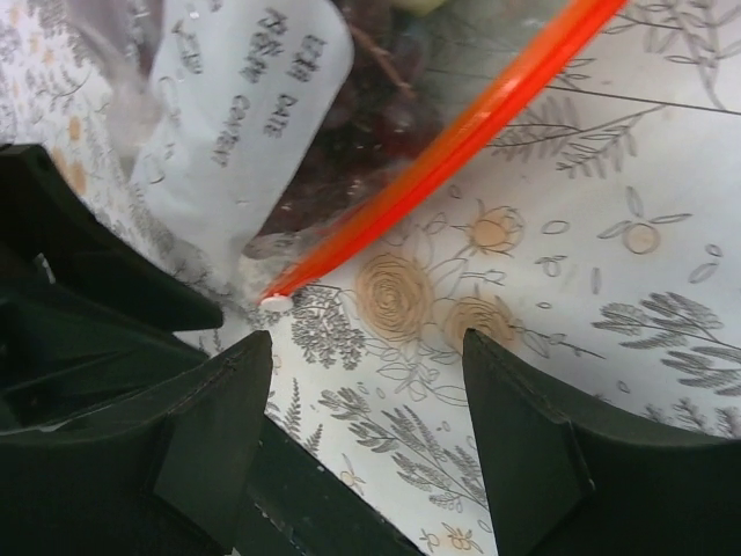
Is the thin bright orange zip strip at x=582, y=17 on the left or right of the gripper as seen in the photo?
right

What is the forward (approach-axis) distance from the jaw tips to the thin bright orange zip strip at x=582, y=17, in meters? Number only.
0.034

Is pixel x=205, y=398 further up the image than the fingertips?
no

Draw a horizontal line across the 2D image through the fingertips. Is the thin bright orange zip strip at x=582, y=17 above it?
yes

